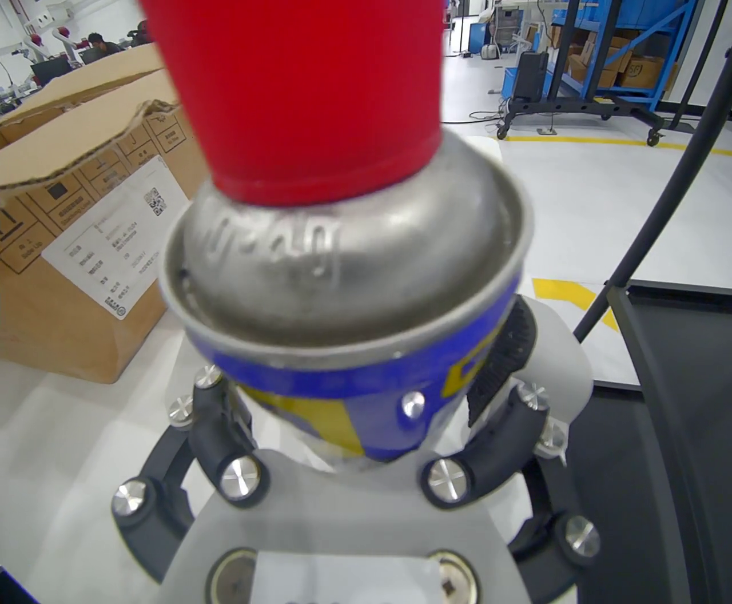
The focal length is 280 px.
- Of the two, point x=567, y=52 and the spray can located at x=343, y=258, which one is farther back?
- Point x=567, y=52.
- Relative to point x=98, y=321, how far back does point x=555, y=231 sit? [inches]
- 38.6 inches.
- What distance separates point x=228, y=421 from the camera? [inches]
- 2.9 inches.
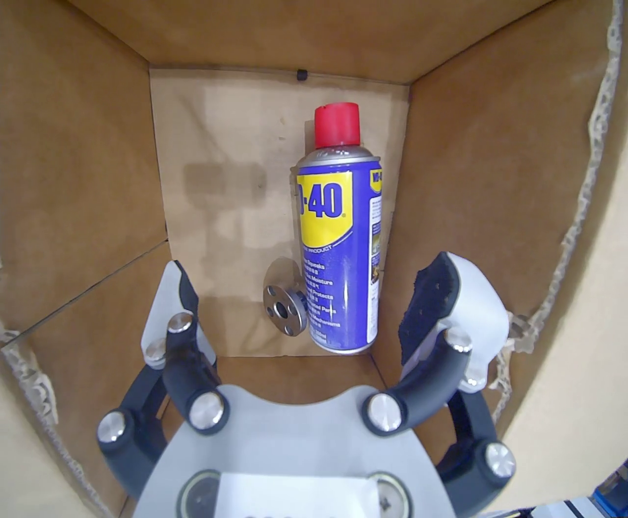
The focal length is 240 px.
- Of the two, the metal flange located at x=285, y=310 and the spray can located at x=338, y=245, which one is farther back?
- The metal flange.
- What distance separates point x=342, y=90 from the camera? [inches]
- 7.5 inches.
